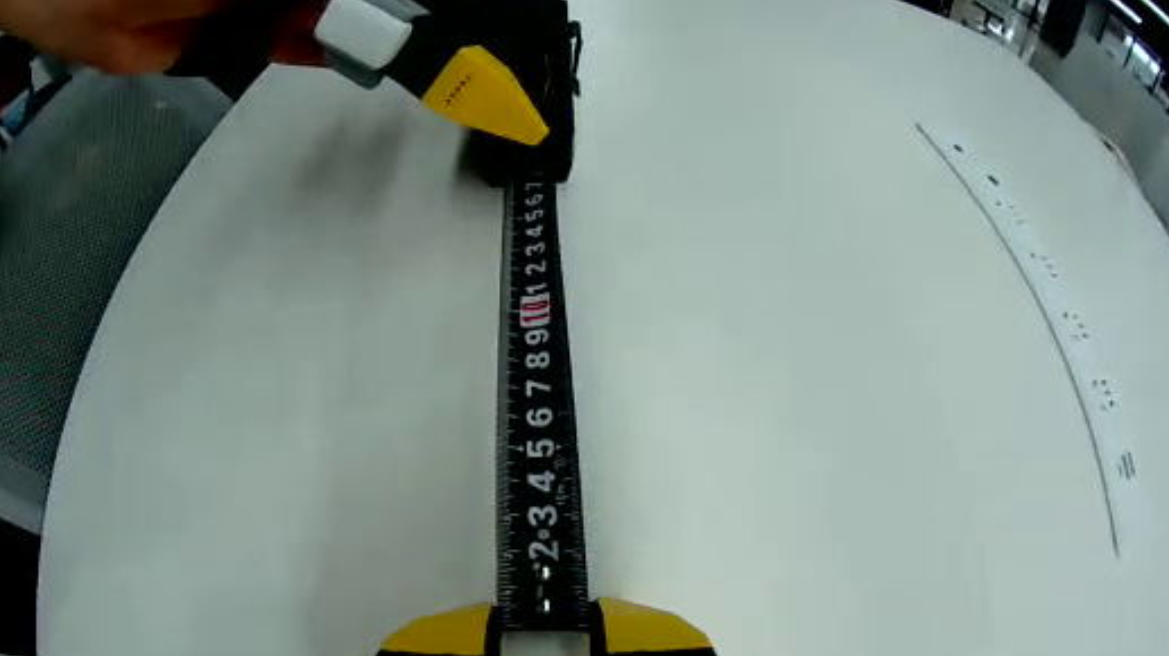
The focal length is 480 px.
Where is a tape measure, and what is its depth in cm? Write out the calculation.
Location: (539, 487)
Edge pixels: (500, 404), (573, 404)
Size in pixels = 573 − 500 = 73 px
Real size ≈ 2.1 cm
Depth = focal length × real size ÷ size in pixels = 480 × 2.1 ÷ 73 = 13.8 cm
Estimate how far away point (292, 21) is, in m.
0.130
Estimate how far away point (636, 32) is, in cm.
29.9
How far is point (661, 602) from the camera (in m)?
0.125
